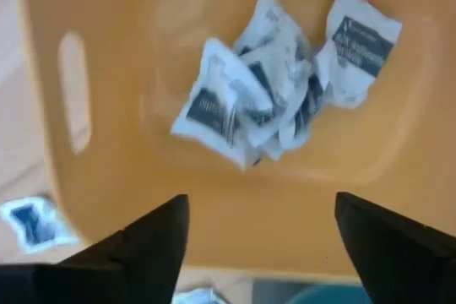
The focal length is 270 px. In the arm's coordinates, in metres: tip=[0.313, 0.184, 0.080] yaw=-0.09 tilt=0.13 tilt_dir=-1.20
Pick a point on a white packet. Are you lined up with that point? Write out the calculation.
White packet: at (228, 89)
Spot straight below the gripper: (244, 132)
Error right in the picture ≈ -0.011 m
Error up in the picture ≈ 0.037 m
Picture right, in the arm's axes = (cos(yaw), sin(yaw)) = (cos(-0.09), sin(-0.09)) = (0.996, -0.090)
Picture up, in the arm's axes = (-sin(yaw), cos(yaw)) = (0.090, 0.996)
Move = error right · picture right + error up · picture up = -0.011 · (0.996, -0.090) + 0.037 · (0.090, 0.996) = (-0.008, 0.038) m
Target = tip + move = (0.313, 0.184) + (-0.008, 0.038) = (0.305, 0.222) m
Distance to move = √((-0.008)² + 0.038²) = 0.039 m
Lined up (within 0.02 m)? 0.039 ≥ 0.02, so no
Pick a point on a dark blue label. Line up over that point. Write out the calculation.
Dark blue label: at (363, 47)
Spot straight below the gripper: (244, 132)
Error right in the picture ≈ 0.060 m
Error up in the picture ≈ 0.052 m
Picture right, in the arm's axes = (cos(yaw), sin(yaw)) = (cos(-0.09), sin(-0.09)) = (0.996, -0.090)
Picture up, in the arm's axes = (-sin(yaw), cos(yaw)) = (0.090, 0.996)
Move = error right · picture right + error up · picture up = 0.060 · (0.996, -0.090) + 0.052 · (0.090, 0.996) = (0.064, 0.046) m
Target = tip + move = (0.313, 0.184) + (0.064, 0.046) = (0.377, 0.230) m
Distance to move = √(0.064² + 0.046²) = 0.079 m
Lined up before moving (within 0.02 m)? 0.079 ≥ 0.02, so no
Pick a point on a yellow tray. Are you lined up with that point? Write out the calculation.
Yellow tray: at (397, 151)
Spot straight below the gripper: (244, 132)
Error right in the picture ≈ 0.103 m
Error up in the picture ≈ -0.016 m
Picture right, in the arm's axes = (cos(yaw), sin(yaw)) = (cos(-0.09), sin(-0.09)) = (0.996, -0.090)
Picture up, in the arm's axes = (-sin(yaw), cos(yaw)) = (0.090, 0.996)
Move = error right · picture right + error up · picture up = 0.103 · (0.996, -0.090) + (-0.016) · (0.090, 0.996) = (0.101, -0.025) m
Target = tip + move = (0.313, 0.184) + (0.101, -0.025) = (0.414, 0.159) m
Distance to move = √(0.101² + (-0.025)²) = 0.104 m
Lined up (within 0.02 m)? 0.104 ≥ 0.02, so no
